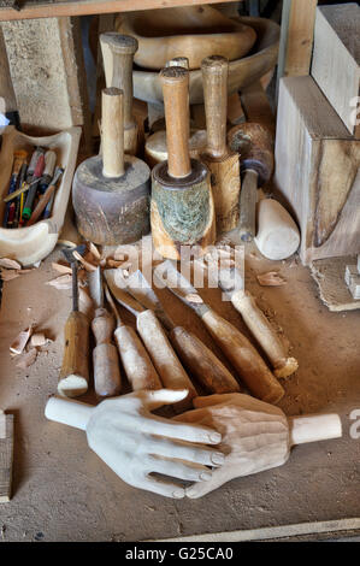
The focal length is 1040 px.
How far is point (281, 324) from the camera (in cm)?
151.4
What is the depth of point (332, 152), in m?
1.516
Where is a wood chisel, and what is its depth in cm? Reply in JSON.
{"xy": [75, 341], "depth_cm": 141.8}
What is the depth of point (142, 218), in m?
1.622
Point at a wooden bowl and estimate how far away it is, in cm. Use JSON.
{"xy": [236, 68], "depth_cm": 176.1}
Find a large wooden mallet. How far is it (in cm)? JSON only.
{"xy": [180, 180], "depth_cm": 153.9}
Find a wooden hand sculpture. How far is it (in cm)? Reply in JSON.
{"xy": [143, 438], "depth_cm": 127.8}
